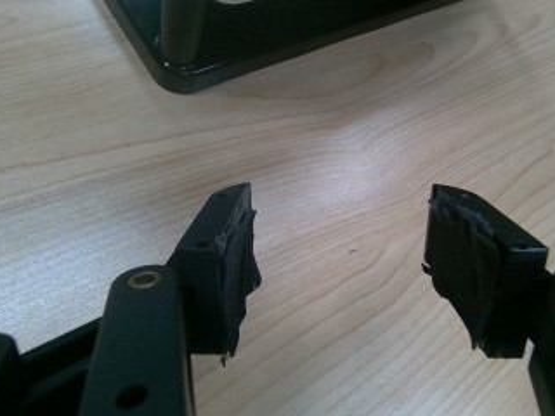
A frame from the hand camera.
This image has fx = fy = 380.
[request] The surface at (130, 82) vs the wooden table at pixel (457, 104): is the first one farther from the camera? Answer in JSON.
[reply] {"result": false}
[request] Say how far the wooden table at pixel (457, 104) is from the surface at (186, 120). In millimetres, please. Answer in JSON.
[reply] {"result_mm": 159}
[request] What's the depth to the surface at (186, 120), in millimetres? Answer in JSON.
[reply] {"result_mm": 163}
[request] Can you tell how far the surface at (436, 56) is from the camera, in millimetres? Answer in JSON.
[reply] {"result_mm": 228}
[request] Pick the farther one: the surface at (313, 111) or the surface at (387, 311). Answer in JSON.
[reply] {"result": "surface at (313, 111)"}
